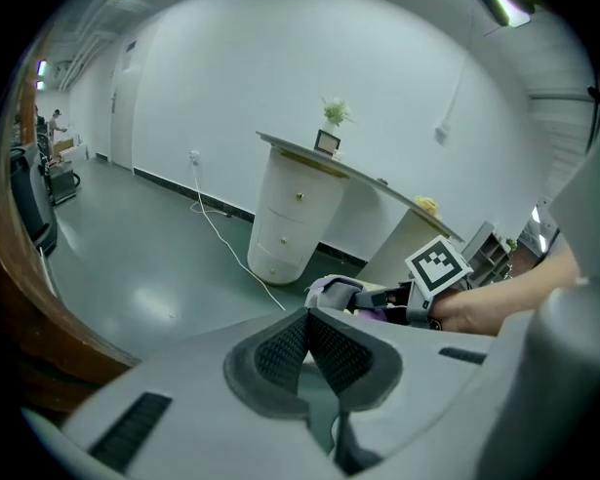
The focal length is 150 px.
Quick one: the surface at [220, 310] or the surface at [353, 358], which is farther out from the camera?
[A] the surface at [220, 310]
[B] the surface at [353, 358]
[A]
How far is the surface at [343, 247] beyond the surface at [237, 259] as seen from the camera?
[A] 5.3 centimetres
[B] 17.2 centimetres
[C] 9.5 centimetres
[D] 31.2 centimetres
[D]
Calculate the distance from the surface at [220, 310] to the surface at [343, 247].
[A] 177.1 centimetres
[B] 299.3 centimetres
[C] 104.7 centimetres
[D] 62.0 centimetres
[C]
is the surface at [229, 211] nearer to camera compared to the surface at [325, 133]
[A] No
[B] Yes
[A]
